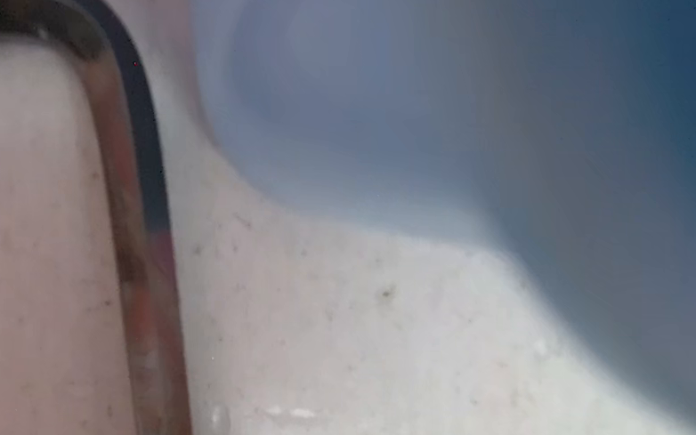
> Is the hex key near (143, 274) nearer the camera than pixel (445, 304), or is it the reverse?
The hex key near (143, 274).
